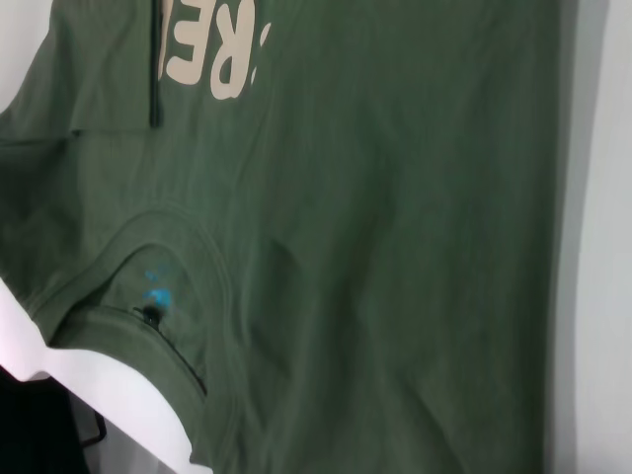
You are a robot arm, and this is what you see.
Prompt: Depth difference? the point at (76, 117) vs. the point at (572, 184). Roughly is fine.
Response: 233 mm

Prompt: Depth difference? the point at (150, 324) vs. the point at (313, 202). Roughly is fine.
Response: 100 mm

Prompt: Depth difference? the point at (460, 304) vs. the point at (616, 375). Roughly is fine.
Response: 30 mm

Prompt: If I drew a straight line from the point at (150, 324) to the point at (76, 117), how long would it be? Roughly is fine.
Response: 164 mm

